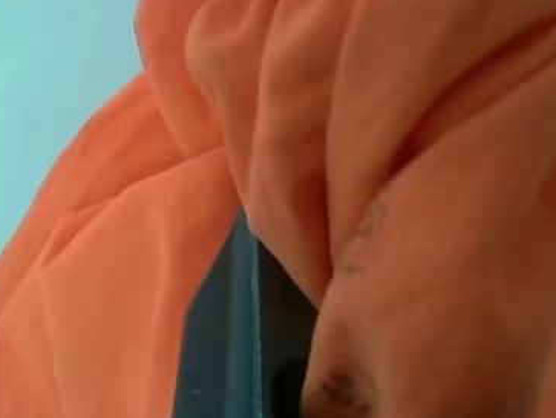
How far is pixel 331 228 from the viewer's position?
0.066 metres

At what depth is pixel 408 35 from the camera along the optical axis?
0.198 ft

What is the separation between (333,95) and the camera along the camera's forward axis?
0.207 feet

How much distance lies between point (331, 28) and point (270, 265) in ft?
0.088

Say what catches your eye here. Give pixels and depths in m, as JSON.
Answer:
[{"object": "fabric", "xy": [402, 141], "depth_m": 0.062}]

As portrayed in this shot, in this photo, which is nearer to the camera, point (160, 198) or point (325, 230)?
point (325, 230)

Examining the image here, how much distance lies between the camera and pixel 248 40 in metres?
0.070

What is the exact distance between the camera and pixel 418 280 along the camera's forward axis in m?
0.062

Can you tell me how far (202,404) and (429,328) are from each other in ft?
0.081

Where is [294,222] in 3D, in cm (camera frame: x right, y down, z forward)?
(0.2, 0.1, 6.7)

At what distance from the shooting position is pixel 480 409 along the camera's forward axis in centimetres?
6.7

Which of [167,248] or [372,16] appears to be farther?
[167,248]

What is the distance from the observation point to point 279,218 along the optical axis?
6.7 cm

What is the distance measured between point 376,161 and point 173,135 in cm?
6.0

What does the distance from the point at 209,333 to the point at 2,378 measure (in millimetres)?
81

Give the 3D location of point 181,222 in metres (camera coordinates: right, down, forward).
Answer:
(-0.016, 0.002, 0.102)

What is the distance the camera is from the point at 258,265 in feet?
0.224
